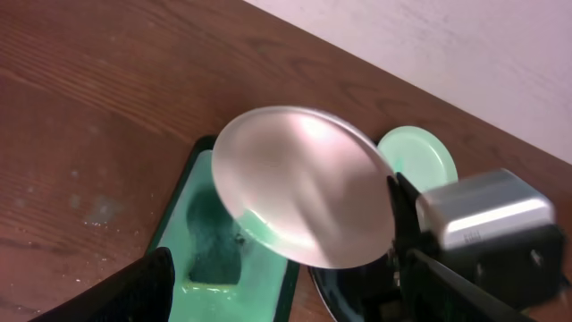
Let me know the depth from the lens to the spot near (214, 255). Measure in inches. It's roughly 15.0 inches from the lens.
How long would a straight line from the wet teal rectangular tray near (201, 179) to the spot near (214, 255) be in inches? Around 4.2 inches, point to point.
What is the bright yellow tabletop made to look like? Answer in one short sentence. The tabletop isn't bright yellow; it is dark brown and looks like wood.
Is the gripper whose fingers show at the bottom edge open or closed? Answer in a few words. It is open.
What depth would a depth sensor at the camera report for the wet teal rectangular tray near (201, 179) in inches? Roughly 16.2 inches.
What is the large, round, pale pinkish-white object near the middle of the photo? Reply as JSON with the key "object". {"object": "plate"}
